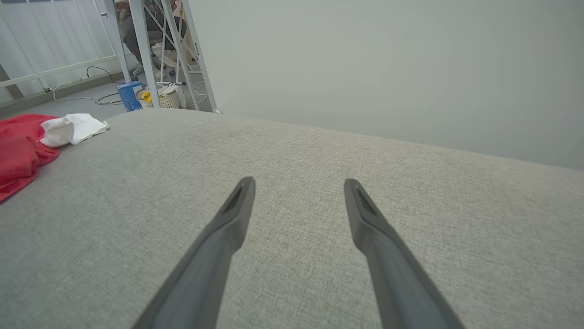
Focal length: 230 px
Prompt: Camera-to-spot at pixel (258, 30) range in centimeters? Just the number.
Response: 51.1

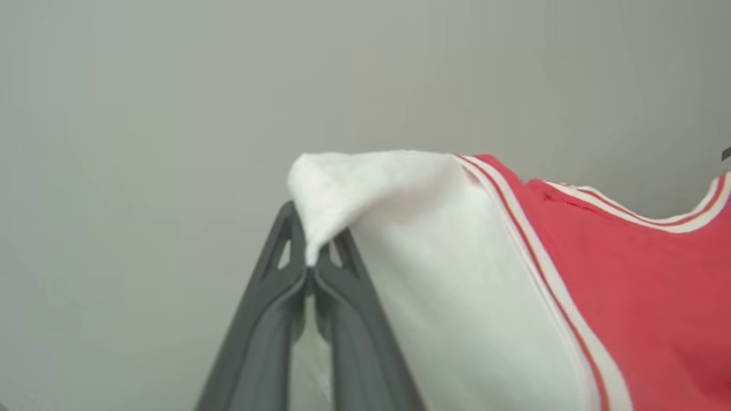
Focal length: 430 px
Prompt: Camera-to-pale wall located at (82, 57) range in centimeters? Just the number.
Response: 32.7

